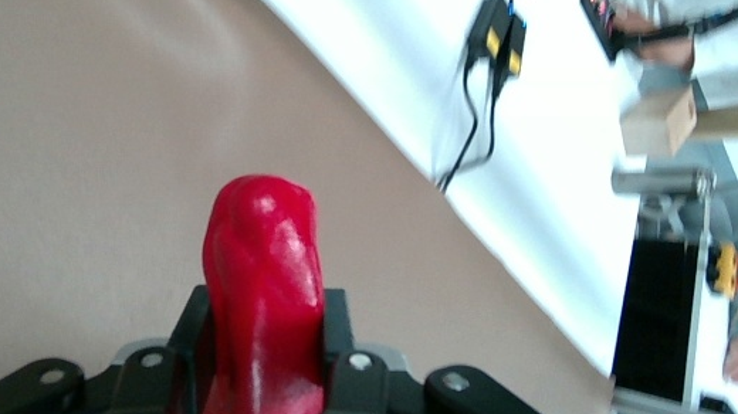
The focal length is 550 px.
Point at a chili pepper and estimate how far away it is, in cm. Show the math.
Pixel: (260, 254)
Edges: (215, 321), (321, 324)
Size in pixels = sqrt((321 - 215)**2 + (324 - 321)**2) = 106 px
Real size ~ 2.7 cm
Depth = focal length * real size / size in pixels = 550 * 2.7 / 106 = 14.0 cm
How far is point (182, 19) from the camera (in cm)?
47.8
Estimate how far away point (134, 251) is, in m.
0.435
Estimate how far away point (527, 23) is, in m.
0.925
